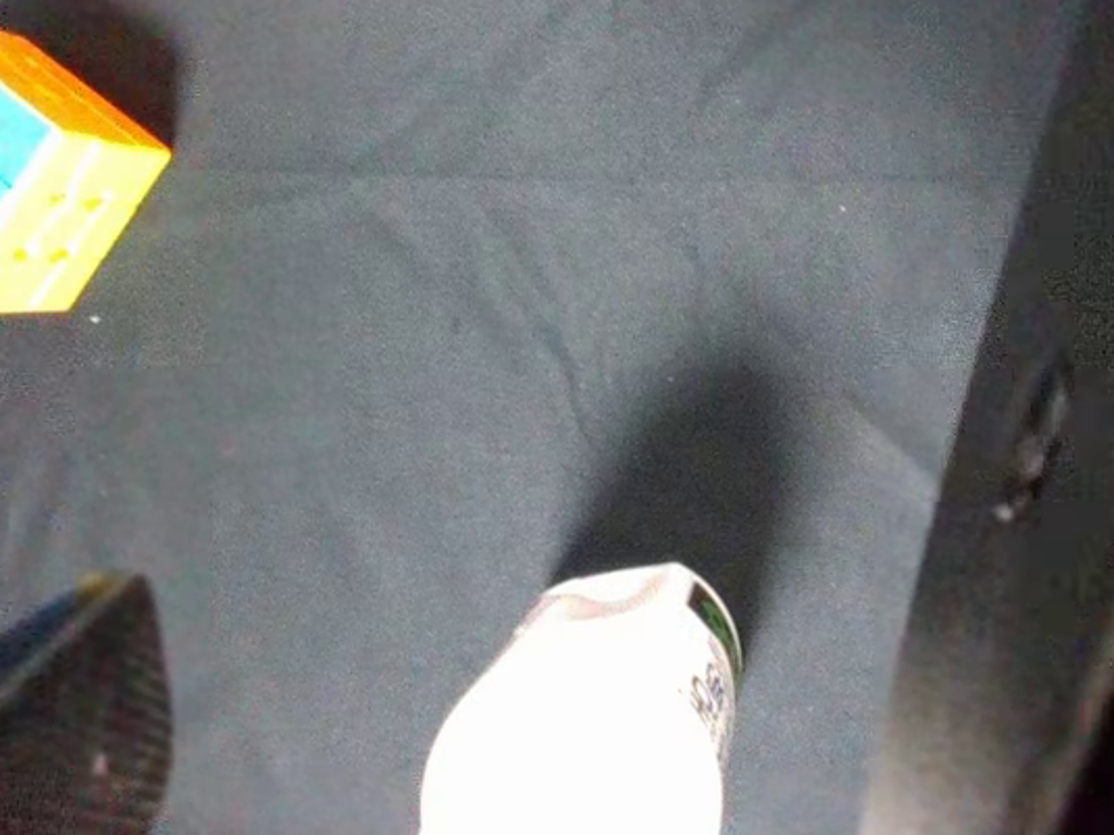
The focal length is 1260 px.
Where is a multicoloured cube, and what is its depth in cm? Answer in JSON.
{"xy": [26, 169], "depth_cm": 30.3}
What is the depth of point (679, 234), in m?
0.338
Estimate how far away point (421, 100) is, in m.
0.346
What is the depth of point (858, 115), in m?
0.330
